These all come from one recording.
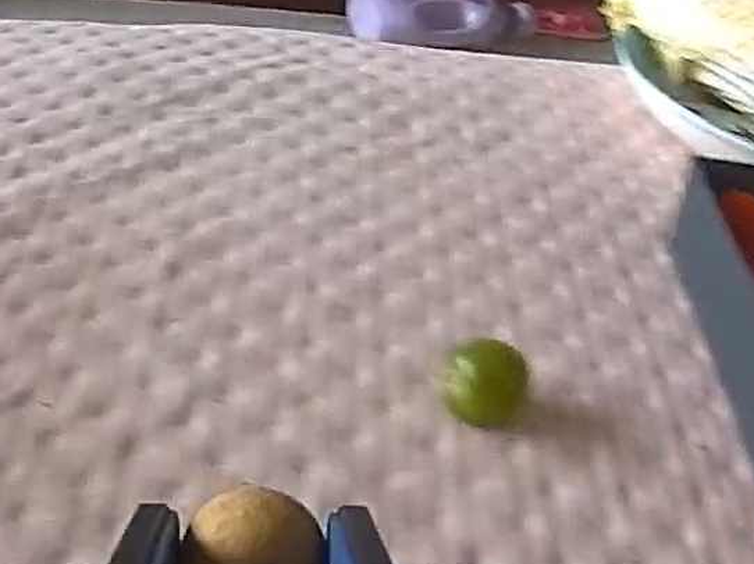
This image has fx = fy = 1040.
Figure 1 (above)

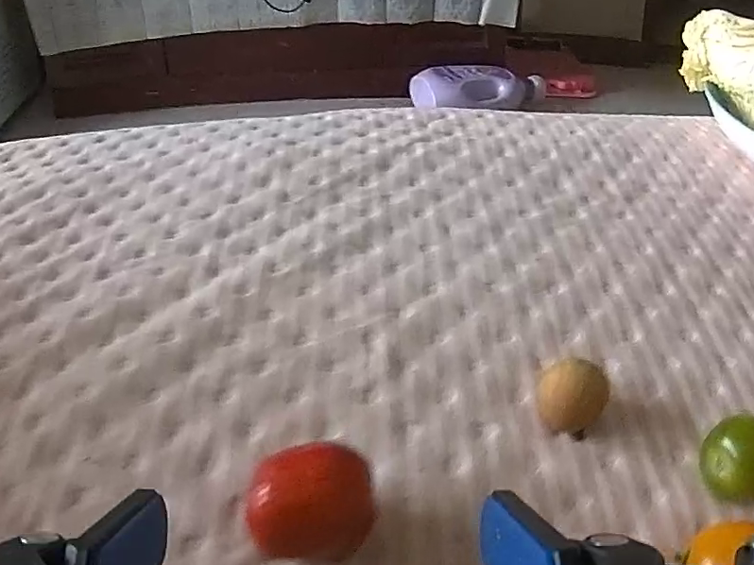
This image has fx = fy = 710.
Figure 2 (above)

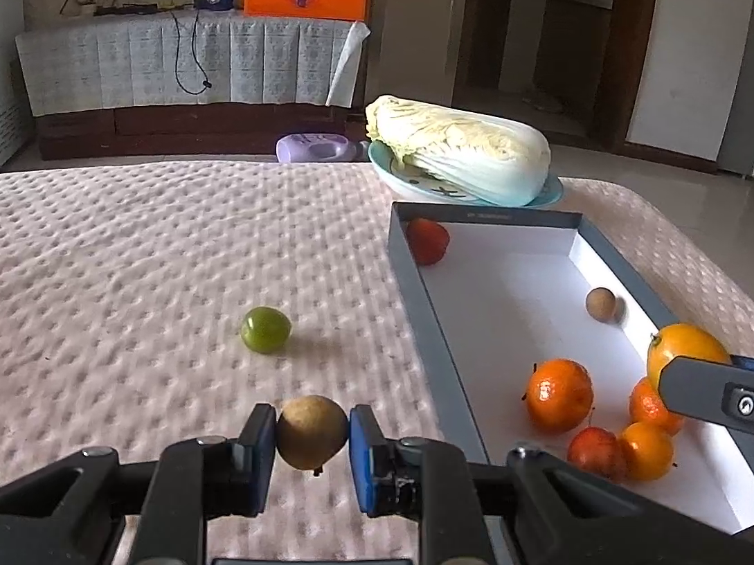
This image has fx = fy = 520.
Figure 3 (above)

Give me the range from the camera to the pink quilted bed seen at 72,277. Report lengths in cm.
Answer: 35.8 cm
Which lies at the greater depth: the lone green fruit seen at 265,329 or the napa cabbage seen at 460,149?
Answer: the napa cabbage
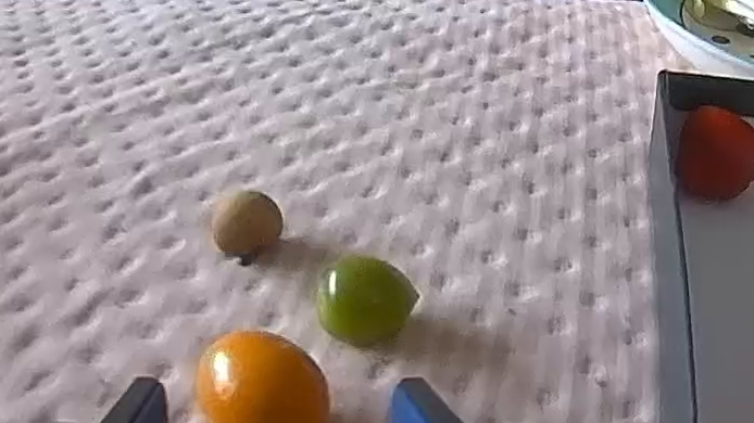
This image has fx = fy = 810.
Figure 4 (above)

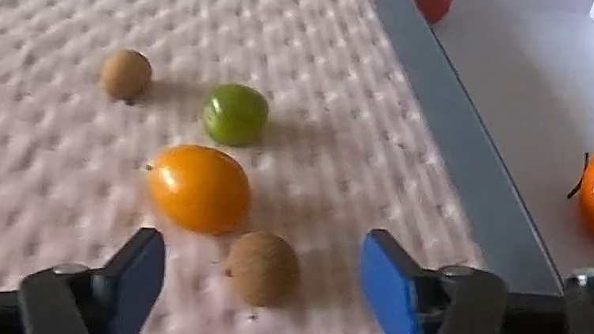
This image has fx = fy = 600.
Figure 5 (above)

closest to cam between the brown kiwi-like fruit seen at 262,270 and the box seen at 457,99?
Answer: the brown kiwi-like fruit
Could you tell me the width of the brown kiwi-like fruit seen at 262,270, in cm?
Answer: 2.6 cm
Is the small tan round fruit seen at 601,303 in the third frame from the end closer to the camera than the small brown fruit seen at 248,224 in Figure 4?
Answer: no
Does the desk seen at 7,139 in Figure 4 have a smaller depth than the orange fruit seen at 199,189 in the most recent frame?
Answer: no
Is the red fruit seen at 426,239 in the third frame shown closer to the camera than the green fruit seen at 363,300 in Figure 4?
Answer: no
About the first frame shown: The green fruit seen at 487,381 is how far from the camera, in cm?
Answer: 31.3 cm
